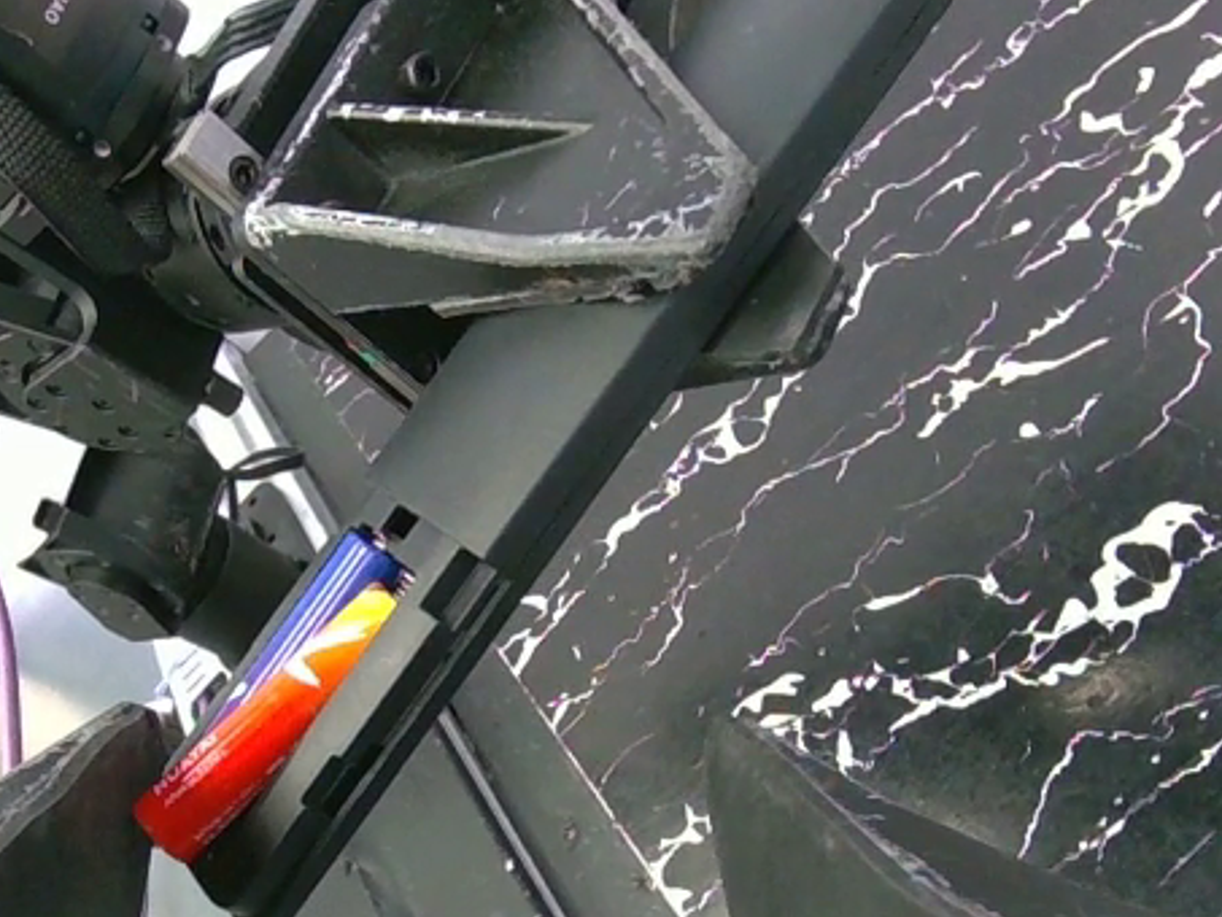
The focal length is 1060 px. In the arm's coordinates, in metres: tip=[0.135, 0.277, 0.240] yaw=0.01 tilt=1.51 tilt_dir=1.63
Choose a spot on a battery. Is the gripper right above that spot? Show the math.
Battery: pixel (271, 707)
Where the gripper would land: (443, 747)
Gap right in the picture ≈ -0.007 m
Gap up in the picture ≈ -0.003 m
Picture right, in the arm's axes = (cos(yaw), sin(yaw)) = (cos(0.01), sin(0.01)) = (1.000, 0.010)
Picture up, in the arm's axes = (-sin(yaw), cos(yaw)) = (-0.010, 1.000)
Move = gap right × picture right + gap up × picture up = -0.007 × (1.000, 0.010) + (-0.003) × (-0.010, 1.000) = (-0.007, -0.003) m
Target = tip + move = (0.135, 0.277) + (-0.007, -0.003) = (0.128, 0.274) m
Length of the move = √((-0.007)² + (-0.003)²) = 0.008 m
Lined up (within 0.02 m)? 0.008 < 0.02, so yes
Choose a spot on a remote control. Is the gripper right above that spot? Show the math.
Remote control: pixel (662, 330)
Where the gripper would land: (443, 747)
Gap right in the picture ≈ 0.051 m
Gap up in the picture ≈ 0.029 m
Picture right, in the arm's axes = (cos(yaw), sin(yaw)) = (cos(0.01), sin(0.01)) = (1.000, 0.010)
Picture up, in the arm's axes = (-sin(yaw), cos(yaw)) = (-0.010, 1.000)
Move = gap right × picture right + gap up × picture up = 0.051 × (1.000, 0.010) + 0.029 × (-0.010, 1.000) = (0.051, 0.030) m
Target = tip + move = (0.135, 0.277) + (0.051, 0.030) = (0.186, 0.307) m
Length of the move = √(0.051² + 0.030²) = 0.059 m
Lined up (within 0.02 m)? 0.059 ≥ 0.02, so no
